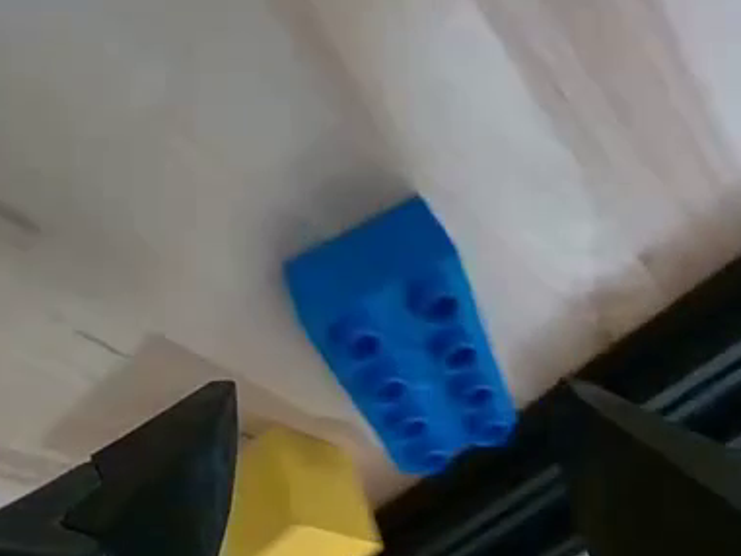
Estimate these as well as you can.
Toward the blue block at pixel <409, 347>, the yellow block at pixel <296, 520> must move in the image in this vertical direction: up.
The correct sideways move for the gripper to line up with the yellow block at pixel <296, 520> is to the left.
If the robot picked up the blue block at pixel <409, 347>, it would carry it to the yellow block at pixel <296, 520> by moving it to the left in the frame.
